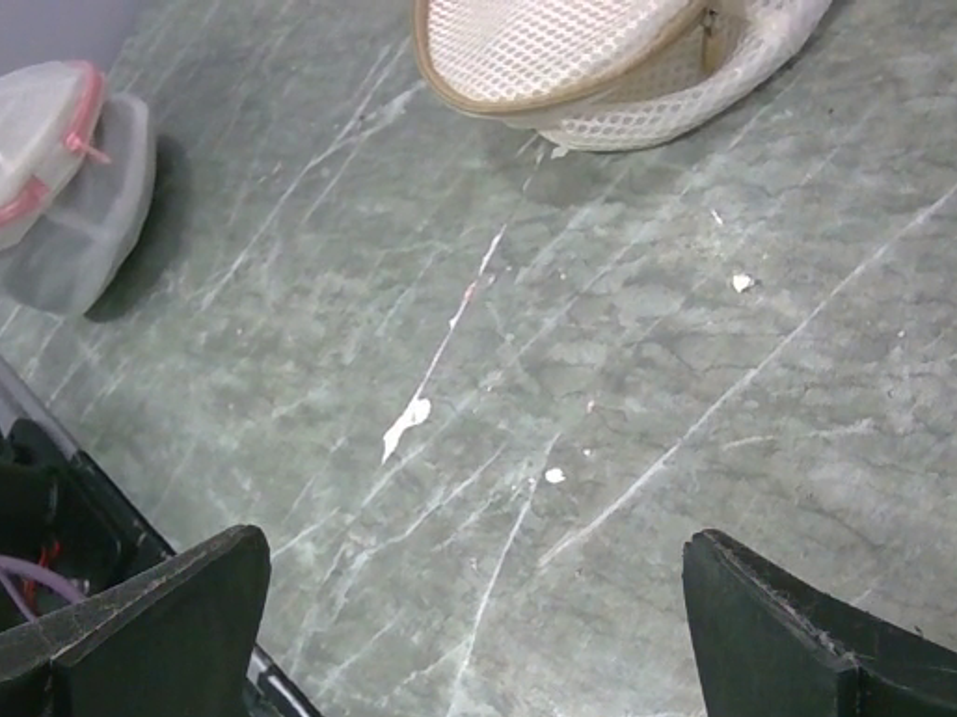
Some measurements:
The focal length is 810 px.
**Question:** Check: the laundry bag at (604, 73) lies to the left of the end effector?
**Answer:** no

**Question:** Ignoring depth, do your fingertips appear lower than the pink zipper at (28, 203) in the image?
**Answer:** Yes.

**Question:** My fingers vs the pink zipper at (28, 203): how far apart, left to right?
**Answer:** I'd say 10.5 inches to the left.

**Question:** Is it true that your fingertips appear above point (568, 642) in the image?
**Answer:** Yes.

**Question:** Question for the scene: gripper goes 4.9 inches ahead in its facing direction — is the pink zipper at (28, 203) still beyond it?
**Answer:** yes

